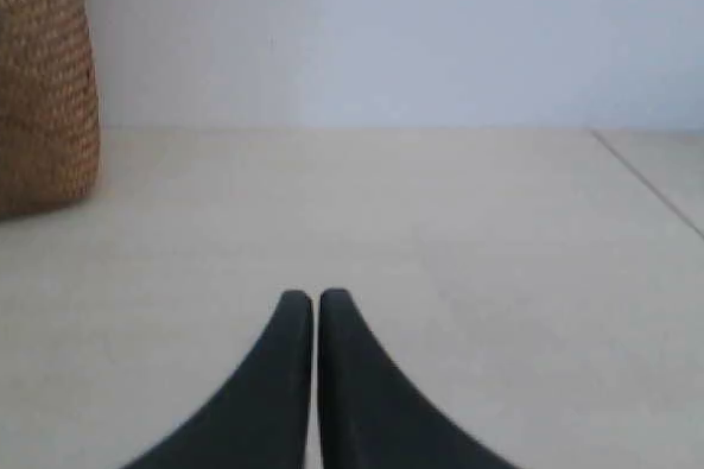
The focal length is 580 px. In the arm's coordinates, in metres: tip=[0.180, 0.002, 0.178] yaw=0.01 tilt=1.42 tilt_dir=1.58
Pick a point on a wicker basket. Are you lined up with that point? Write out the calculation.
Wicker basket: pixel (16, 68)
Going straight down, the gripper lands: below the image
Error right in the image ≈ -0.230 m
Error up in the image ≈ 0.346 m
Image right, in the arm's axes = (cos(yaw), sin(yaw)) = (cos(0.01), sin(0.01)) = (1.000, 0.010)
Image up, in the arm's axes = (-sin(yaw), cos(yaw)) = (-0.010, 1.000)
Move = error right × image right + error up × image up = -0.230 × (1.000, 0.010) + 0.346 × (-0.010, 1.000) = (-0.233, 0.344) m
Goal = tip + move = (0.180, 0.002) + (-0.233, 0.344) = (-0.053, 0.346) m
Distance to move = √((-0.233)² + 0.344²) = 0.415 m
Lined up (within 0.02 m)? 0.415 ≥ 0.02, so no
